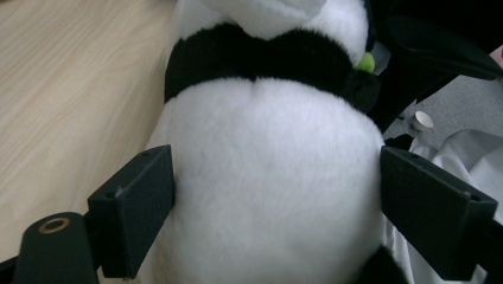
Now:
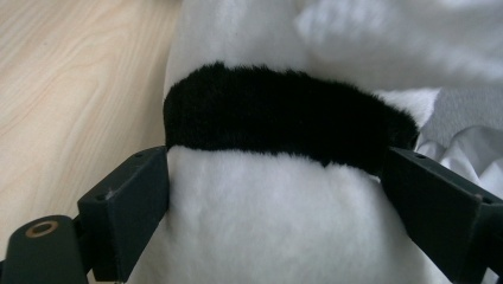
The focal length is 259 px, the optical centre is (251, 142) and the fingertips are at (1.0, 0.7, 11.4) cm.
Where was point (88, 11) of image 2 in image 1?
[122, 26]
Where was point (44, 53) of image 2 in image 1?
[88, 59]
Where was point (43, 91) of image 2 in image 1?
[87, 89]
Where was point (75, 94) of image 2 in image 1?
[113, 91]
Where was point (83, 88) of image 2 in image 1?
[120, 86]
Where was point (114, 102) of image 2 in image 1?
[145, 98]
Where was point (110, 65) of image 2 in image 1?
[142, 68]
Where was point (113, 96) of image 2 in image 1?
[144, 93]
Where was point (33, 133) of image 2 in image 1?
[81, 121]
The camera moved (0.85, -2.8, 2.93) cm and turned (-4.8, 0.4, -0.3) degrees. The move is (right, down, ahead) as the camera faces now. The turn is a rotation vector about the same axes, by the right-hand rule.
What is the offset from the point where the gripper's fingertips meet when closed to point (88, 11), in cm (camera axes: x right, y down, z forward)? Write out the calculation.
Match in image 1: (122, 26)
Lens distortion: small
Without the rotation = (122, 26) rotated by (4.8, -0.4, 0.3) degrees = (115, -2)
Shift in x = 115 - 88 = 27 px
Pixels from centre = 115 - 251 = -136 px
Depth = (focal length * move right - pixels from centre * move ahead) / shift = (259 * 0.85 - (-136) * 2.93) / 27 = (220.15 - (-398.48)) / 27 = 618.63 / 27 = 22.9 cm
Right of the camera: about -14.6 cm
Down from the camera: about -11.8 cm
Offset = (right, down, depth) - fingertips = (-14.6, -11.8, 22.9) - (1.0, 0.7, 11.4) = (-15.6, -12.5, 11.5) cm
Between the fingers? no
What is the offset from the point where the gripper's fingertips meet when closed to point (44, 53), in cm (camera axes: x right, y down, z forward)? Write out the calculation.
Match in image 1: (88, 59)
Lens distortion: small
Without the rotation = (88, 59) rotated by (4.8, -0.4, 0.3) degrees = (81, 33)
Shift in x = 81 - 44 = 37 px
Pixels from centre = 81 - 251 = -170 px
Depth = (focal length * move right - pixels from centre * move ahead) / shift = (259 * 0.85 - (-170) * 2.93) / 37 = (220.15 - (-498.1)) / 37 = 718.25 / 37 = 19.4 cm
Right of the camera: about -15.7 cm
Down from the camera: about -6.7 cm
Offset = (right, down, depth) - fingertips = (-15.7, -6.7, 19.4) - (1.0, 0.7, 11.4) = (-16.7, -7.4, 8.0) cm
Between the fingers? no
